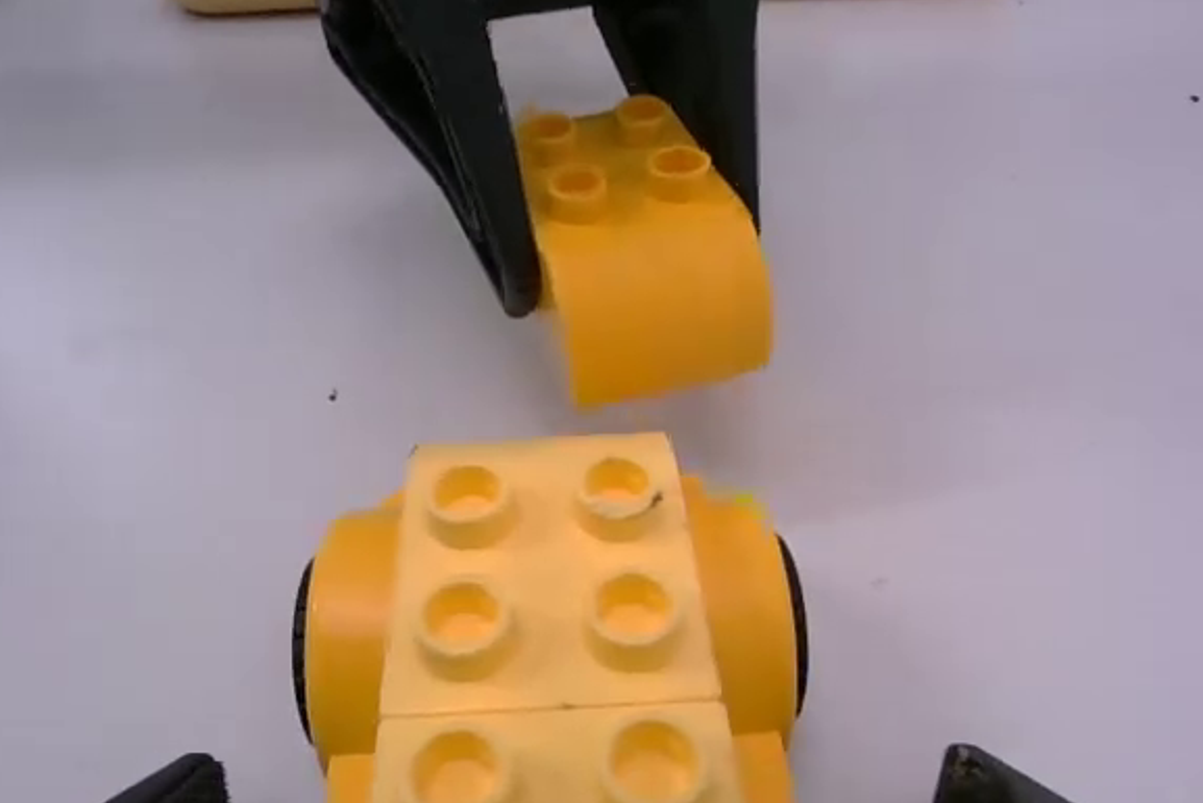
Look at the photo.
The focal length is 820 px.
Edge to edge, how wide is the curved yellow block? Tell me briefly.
It's about 3.3 cm across.
